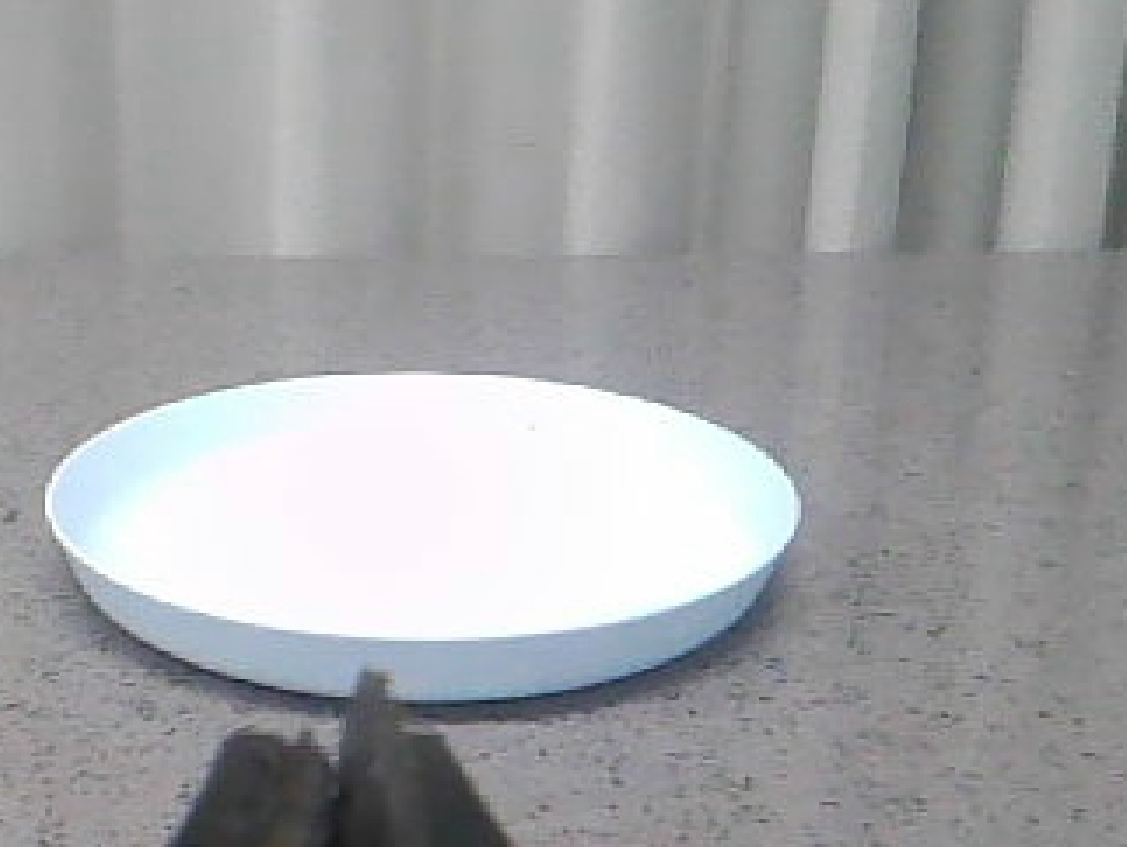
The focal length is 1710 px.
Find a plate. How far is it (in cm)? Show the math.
Pixel: (460, 533)
Edge pixels: (57, 537), (789, 537)
Size in pixels = 789 − 57 = 732 px
Real size ≈ 17.4 cm
Distance = focal length × real size ÷ size in pixels = 1710 × 17.4 ÷ 732 = 40.6 cm
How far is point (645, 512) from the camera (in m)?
0.457
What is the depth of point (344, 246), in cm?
76.8
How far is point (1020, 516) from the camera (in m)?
0.463
